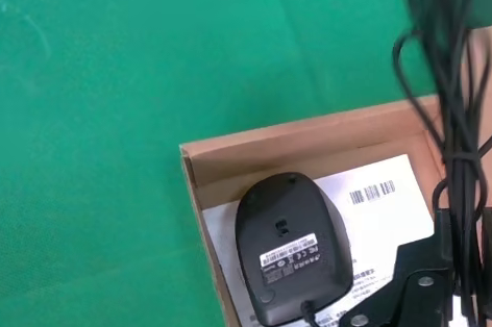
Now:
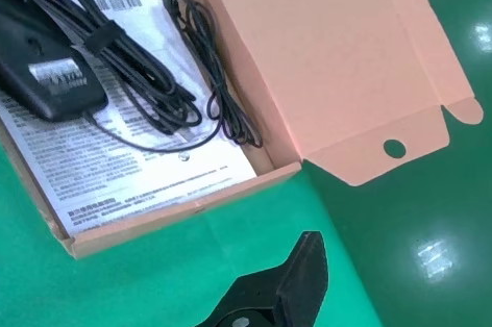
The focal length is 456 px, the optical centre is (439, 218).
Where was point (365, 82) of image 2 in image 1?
out of view
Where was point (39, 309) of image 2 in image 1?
out of view
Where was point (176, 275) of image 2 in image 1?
out of view
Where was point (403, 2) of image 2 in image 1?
out of view
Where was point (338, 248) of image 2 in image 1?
out of view
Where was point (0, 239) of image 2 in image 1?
out of view
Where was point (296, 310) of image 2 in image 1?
on the gripper
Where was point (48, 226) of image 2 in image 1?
out of view
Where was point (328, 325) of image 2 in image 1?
out of view
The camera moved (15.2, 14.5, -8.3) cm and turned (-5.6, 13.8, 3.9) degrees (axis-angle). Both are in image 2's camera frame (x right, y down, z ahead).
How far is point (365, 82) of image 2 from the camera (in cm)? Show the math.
Same point in image 1: out of view, so can't triangulate
Depth by eye ≈ 45.8 cm
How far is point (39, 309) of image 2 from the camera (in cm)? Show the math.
Same point in image 1: out of view, so can't triangulate
Depth by eye ≈ 31.8 cm
